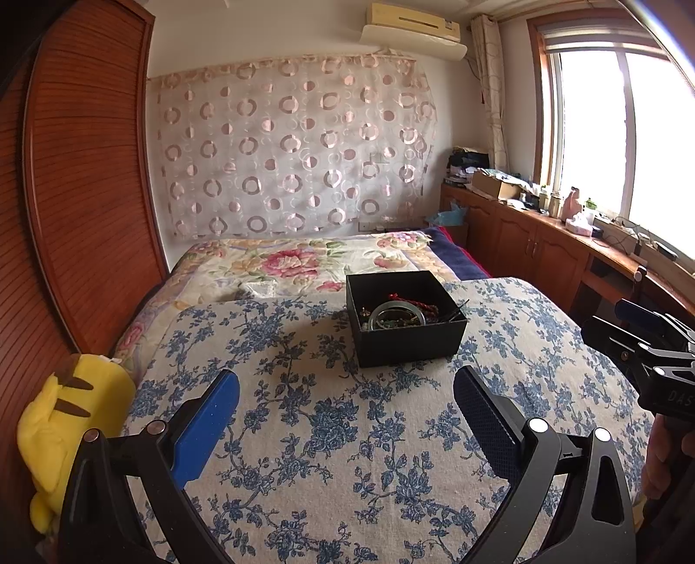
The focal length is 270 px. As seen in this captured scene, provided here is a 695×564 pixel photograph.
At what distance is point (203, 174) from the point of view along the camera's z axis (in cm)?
171.4

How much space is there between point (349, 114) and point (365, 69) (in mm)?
435

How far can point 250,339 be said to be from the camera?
1.125 feet

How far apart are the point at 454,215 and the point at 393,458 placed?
193.6 centimetres

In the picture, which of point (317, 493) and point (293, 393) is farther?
point (293, 393)

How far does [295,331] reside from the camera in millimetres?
358

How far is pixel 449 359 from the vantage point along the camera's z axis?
30.9 centimetres

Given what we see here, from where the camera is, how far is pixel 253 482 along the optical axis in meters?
0.180

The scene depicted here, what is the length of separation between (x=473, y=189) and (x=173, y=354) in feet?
6.881

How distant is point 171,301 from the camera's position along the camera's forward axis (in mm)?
790

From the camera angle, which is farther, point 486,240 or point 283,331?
point 486,240

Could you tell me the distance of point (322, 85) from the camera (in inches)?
61.16

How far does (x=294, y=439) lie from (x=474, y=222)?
1.994 m

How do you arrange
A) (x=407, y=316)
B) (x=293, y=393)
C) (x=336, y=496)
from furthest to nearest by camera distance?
(x=407, y=316), (x=293, y=393), (x=336, y=496)

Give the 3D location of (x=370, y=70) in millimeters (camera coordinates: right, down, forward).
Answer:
(183, -1756, 1530)

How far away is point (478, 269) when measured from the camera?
1.147m

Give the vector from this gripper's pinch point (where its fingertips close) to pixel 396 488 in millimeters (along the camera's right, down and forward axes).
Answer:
(41, 127, 48)

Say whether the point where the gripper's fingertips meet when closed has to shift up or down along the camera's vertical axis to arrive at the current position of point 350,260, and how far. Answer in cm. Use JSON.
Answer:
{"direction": "up", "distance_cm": 19.4}

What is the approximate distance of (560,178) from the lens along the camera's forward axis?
138.4 centimetres

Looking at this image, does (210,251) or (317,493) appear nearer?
(317,493)

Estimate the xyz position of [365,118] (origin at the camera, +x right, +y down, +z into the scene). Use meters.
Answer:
(0.145, -1.373, 1.745)

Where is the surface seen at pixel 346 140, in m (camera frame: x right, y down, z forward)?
(-0.006, -1.200, 1.821)

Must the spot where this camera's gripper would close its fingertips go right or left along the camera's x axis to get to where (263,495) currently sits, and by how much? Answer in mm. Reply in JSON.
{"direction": "left", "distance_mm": 70}

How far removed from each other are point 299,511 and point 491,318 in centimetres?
36.9

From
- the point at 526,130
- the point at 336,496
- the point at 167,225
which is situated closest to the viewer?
the point at 336,496

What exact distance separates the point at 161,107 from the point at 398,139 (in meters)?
1.958

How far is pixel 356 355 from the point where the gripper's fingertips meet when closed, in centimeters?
19.4
